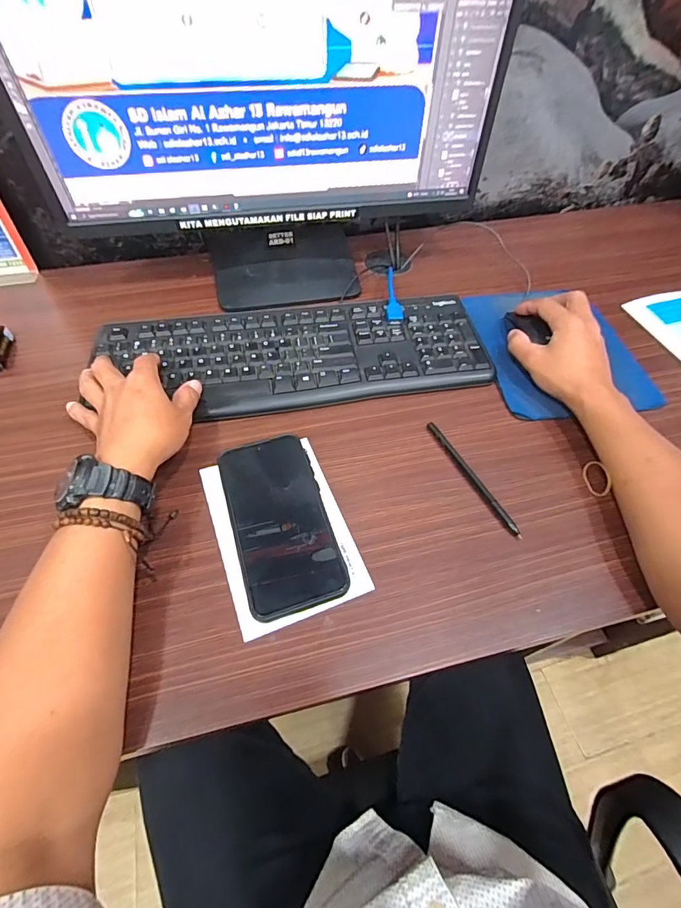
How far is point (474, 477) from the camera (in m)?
0.396
